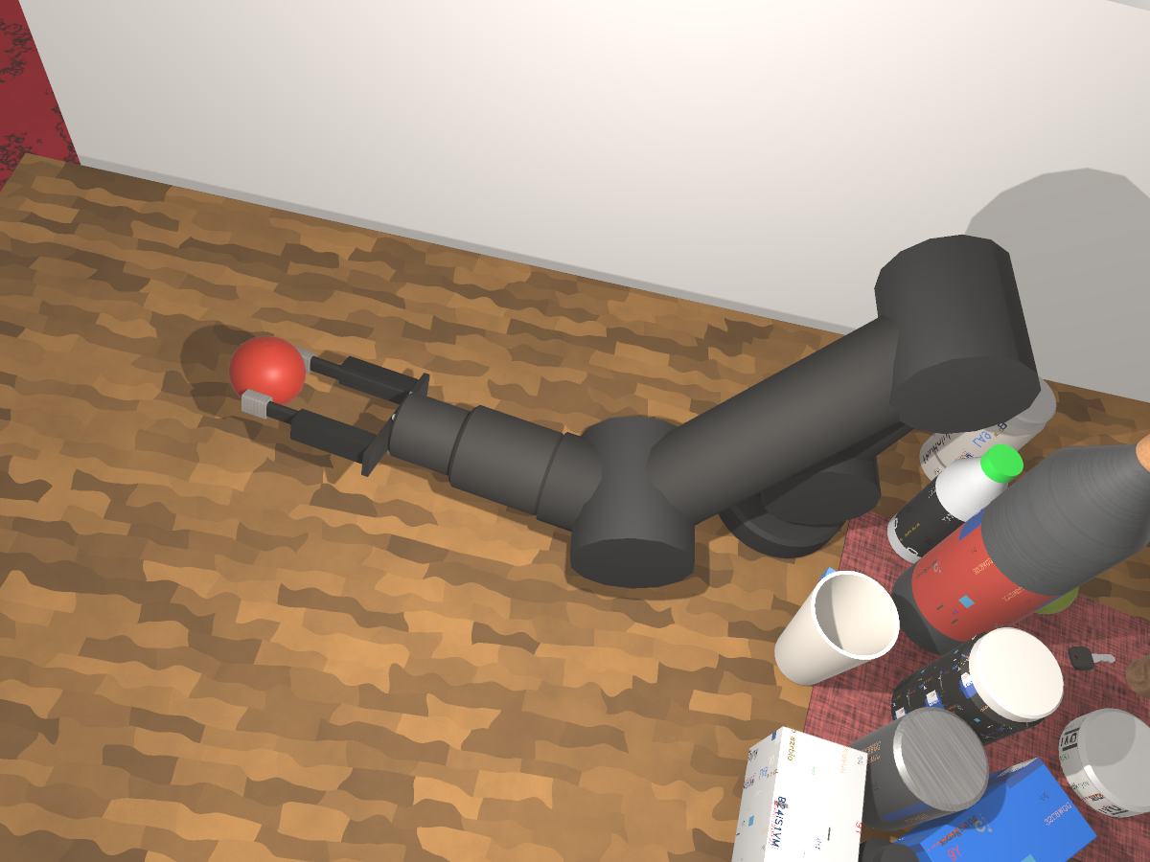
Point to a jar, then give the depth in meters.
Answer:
(988, 684), 0.683 meters

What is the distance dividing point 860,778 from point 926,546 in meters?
0.25

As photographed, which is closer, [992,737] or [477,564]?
[992,737]

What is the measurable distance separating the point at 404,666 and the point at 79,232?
54.8 cm

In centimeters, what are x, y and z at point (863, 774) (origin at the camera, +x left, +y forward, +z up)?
(-21.6, 70.0, -25.7)

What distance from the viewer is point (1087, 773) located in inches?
30.67

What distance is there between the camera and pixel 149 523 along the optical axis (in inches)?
31.02

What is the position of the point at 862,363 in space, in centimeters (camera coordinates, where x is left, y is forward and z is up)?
(-20.3, 66.1, 4.8)

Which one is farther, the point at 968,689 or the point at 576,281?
the point at 576,281

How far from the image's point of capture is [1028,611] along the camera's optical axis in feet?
2.45

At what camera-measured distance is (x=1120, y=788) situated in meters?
0.77

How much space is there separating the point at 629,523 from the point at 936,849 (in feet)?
1.07

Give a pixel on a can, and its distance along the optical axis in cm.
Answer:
(921, 769), 67.6 cm

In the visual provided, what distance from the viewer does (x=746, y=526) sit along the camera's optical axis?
847 mm

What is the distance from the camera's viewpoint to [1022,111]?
865 mm

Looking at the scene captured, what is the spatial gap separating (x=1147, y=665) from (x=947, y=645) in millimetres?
189

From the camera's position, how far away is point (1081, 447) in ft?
2.20

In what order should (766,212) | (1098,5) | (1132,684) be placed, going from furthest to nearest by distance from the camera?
(766,212) > (1132,684) > (1098,5)

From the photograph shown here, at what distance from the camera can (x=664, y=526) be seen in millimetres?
694
